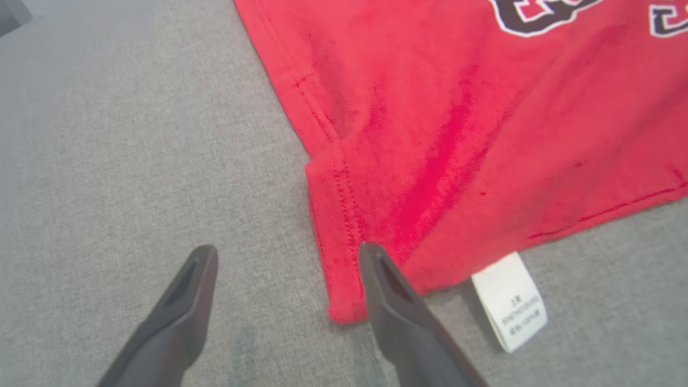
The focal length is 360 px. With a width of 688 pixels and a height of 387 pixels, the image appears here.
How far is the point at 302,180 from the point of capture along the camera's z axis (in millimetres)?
180

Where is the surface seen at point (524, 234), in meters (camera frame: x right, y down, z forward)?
(0.073, 0.017, 0.158)

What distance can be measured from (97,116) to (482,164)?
224mm

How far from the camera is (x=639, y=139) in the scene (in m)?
0.179

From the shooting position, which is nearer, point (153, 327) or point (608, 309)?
point (153, 327)

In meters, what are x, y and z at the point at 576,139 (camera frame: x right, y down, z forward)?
(0.097, -0.023, 0.166)

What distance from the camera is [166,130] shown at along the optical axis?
7.96 inches

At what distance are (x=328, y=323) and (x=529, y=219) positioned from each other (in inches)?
3.58

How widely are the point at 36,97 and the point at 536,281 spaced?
0.326 metres

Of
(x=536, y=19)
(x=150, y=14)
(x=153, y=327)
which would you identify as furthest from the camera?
(x=150, y=14)

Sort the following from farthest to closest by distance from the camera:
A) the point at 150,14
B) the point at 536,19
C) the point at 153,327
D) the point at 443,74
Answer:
the point at 150,14
the point at 536,19
the point at 443,74
the point at 153,327

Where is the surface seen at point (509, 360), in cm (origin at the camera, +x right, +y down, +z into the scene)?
(6.4, 6.5, 14.7)

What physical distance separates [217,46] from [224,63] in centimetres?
2.0

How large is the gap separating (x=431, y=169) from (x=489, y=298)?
0.059 m

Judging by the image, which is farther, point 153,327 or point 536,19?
point 536,19

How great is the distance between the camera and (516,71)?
203 mm

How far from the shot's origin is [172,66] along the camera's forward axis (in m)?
0.232

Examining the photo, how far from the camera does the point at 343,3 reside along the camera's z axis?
0.236 meters

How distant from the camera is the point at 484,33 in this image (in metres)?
0.213

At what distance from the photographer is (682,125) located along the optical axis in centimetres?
18.5

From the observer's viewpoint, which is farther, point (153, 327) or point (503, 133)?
point (503, 133)

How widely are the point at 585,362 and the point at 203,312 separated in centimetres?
14.7

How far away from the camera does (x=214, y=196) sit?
0.178m
